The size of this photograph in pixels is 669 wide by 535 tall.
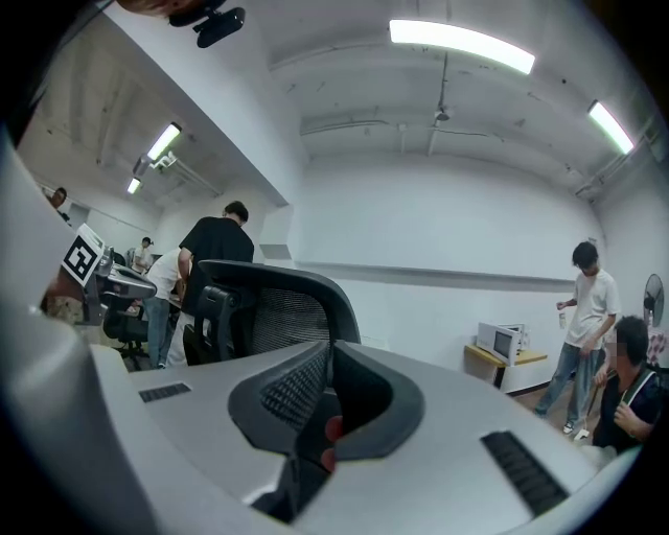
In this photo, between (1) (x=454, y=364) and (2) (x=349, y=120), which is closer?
(1) (x=454, y=364)

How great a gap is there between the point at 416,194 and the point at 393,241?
68.4 cm

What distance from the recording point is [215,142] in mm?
937

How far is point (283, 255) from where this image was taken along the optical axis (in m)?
1.843

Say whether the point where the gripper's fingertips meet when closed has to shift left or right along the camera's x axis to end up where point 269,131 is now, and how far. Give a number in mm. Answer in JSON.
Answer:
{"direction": "left", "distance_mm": 689}

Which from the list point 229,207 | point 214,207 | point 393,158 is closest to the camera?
point 229,207

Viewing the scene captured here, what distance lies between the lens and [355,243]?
1.710 meters

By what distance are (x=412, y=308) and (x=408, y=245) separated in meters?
0.684

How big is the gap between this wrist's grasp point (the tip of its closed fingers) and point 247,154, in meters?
1.642

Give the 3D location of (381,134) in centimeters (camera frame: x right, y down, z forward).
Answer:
(59.9, -171.7, 168.2)

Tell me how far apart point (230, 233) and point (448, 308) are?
215.0cm

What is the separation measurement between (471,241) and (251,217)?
10.219 feet

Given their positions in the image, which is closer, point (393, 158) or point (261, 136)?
point (261, 136)

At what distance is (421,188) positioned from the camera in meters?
1.666

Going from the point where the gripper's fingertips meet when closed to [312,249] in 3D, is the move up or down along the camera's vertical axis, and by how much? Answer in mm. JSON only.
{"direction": "up", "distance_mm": 238}

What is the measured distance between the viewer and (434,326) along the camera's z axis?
1463 millimetres

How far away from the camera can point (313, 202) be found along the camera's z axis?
6.539 feet

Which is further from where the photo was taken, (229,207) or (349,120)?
(349,120)

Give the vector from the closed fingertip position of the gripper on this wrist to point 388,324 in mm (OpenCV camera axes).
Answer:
(577, 589, 1487)

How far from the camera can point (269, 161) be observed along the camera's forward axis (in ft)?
4.623

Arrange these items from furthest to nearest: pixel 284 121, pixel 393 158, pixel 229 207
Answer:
pixel 393 158, pixel 284 121, pixel 229 207

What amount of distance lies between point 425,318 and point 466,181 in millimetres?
1790

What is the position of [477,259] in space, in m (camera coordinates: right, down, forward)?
(1.493, -0.056, 1.335)

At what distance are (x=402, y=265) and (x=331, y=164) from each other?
1750mm

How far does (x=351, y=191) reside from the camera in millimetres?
1887

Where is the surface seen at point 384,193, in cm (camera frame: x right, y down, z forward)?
(58.9, -86.1, 177.0)

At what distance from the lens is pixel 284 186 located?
173.0 centimetres
